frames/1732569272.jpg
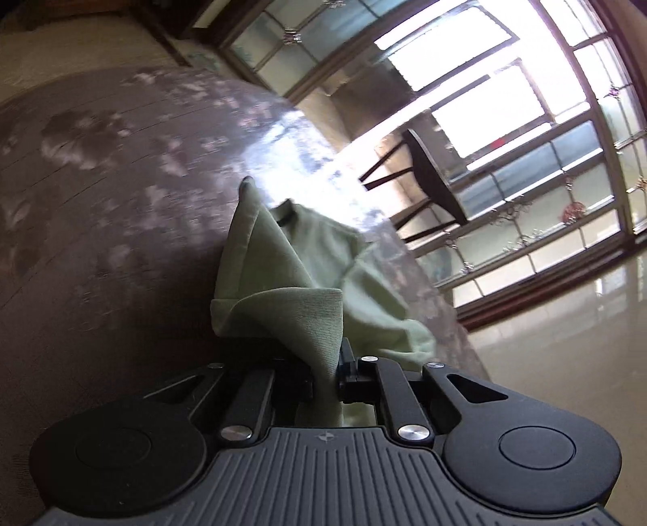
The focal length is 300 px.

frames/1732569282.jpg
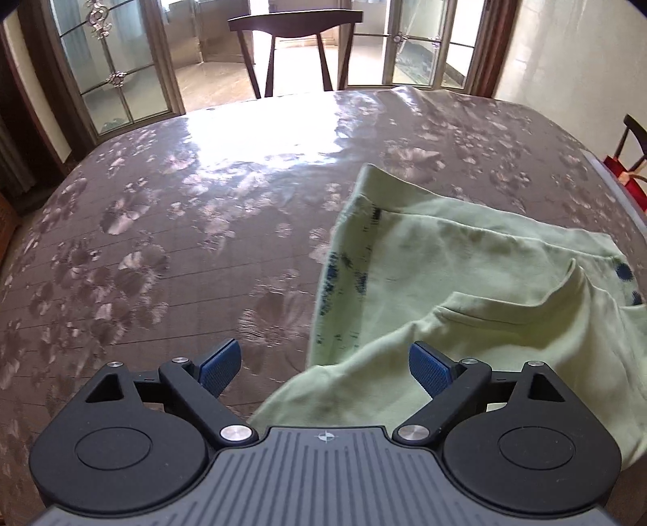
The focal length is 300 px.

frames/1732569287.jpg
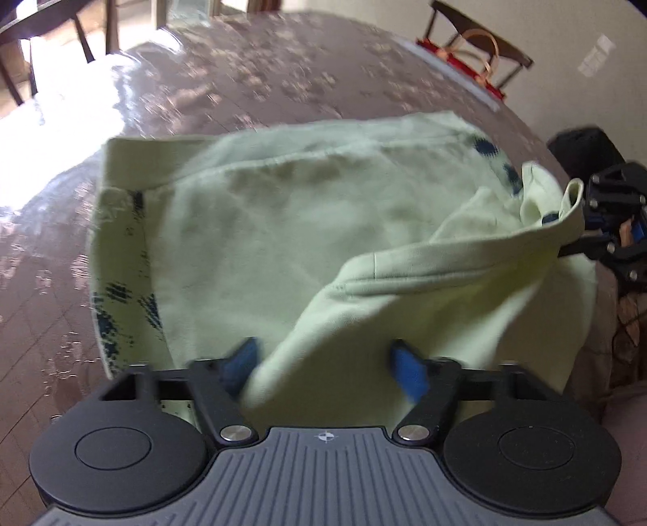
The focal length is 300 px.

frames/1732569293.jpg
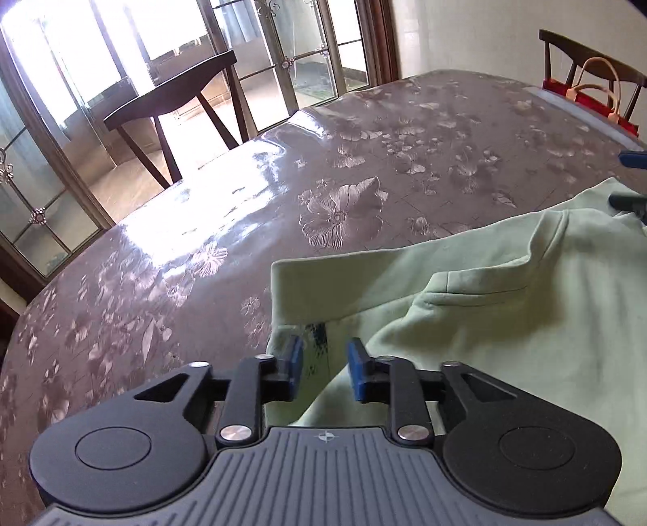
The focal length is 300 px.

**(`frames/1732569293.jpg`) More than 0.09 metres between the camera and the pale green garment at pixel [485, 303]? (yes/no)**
Yes

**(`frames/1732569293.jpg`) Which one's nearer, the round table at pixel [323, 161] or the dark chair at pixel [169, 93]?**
The round table

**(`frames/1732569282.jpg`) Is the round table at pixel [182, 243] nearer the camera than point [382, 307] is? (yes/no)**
No

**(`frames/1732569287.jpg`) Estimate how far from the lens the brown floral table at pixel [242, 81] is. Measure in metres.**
0.30 metres

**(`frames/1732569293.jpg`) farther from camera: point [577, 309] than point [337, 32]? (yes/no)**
No

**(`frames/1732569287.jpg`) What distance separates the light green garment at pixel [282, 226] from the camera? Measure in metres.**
0.21 metres

